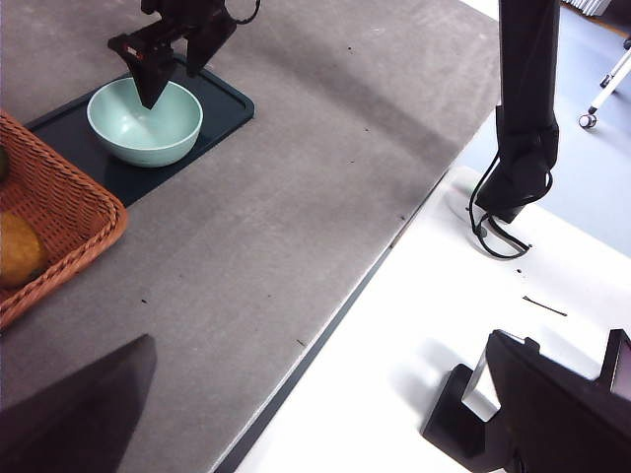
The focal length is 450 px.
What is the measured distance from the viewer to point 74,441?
89 mm

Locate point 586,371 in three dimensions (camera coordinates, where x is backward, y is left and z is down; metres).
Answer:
(-0.494, -0.289, 0.148)

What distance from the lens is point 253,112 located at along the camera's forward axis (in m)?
0.62

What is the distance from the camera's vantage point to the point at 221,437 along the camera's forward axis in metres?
0.38

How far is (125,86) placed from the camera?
1.724 feet

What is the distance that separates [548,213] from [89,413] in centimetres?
64.9

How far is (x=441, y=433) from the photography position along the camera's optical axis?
409 millimetres

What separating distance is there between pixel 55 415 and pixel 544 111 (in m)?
0.52

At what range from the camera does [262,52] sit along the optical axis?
27.89 inches

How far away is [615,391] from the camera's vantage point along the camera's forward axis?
34.3 cm

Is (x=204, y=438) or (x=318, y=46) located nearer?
(x=204, y=438)

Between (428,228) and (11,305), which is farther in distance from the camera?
(428,228)

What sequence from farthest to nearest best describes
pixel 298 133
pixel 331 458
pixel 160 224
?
pixel 298 133 > pixel 160 224 > pixel 331 458

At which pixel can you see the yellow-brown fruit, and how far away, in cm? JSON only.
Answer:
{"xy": [18, 247], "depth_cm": 38.5}

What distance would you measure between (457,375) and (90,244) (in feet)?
1.18

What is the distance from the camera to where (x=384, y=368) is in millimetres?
449

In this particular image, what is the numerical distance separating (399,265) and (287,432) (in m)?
0.23

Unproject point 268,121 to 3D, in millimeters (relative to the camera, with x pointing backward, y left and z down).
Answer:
(-622, 76, -161)
